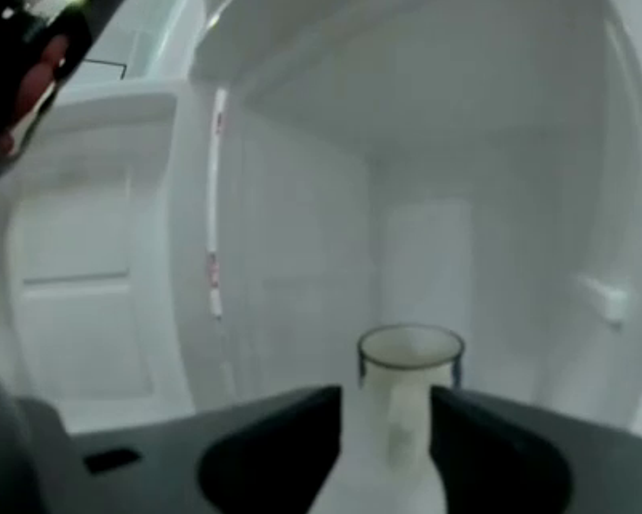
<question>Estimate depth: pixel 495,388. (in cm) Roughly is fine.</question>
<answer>19</answer>
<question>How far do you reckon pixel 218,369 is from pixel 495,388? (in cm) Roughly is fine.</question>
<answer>28</answer>
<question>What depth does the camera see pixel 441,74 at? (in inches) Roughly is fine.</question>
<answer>5</answer>
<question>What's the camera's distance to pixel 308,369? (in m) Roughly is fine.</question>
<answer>0.23</answer>
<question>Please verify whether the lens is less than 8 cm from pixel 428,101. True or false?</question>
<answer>false</answer>
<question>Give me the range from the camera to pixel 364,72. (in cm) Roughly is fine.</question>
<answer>15</answer>
